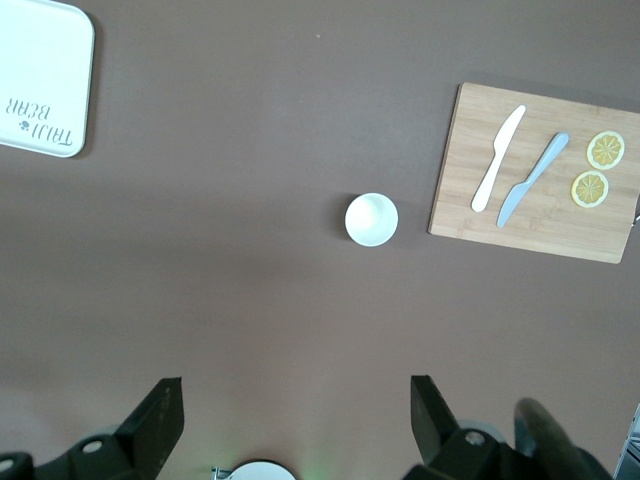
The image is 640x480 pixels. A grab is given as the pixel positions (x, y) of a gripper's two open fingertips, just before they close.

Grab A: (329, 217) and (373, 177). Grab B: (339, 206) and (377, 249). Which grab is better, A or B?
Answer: B

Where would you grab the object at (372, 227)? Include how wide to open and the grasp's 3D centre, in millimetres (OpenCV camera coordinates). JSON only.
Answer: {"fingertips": [[348, 238], [391, 198]], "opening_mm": 90, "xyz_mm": [73, -35, 592]}

